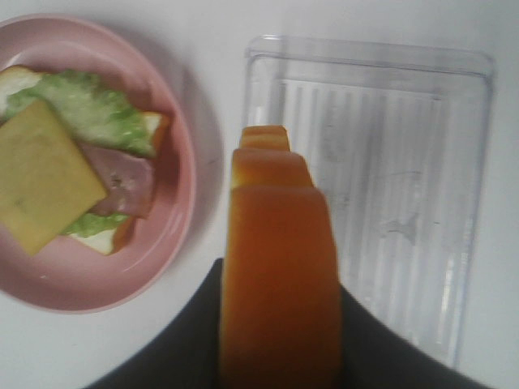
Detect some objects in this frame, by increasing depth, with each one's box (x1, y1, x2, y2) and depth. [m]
1. pink ham slice: [79, 143, 154, 217]; 0.266 m
2. clear plastic tray: [244, 36, 492, 366]; 0.266 m
3. yellow cheese slice: [0, 100, 107, 254]; 0.272 m
4. bread slice: [0, 65, 170, 254]; 0.286 m
5. pink plate: [0, 15, 195, 312]; 0.308 m

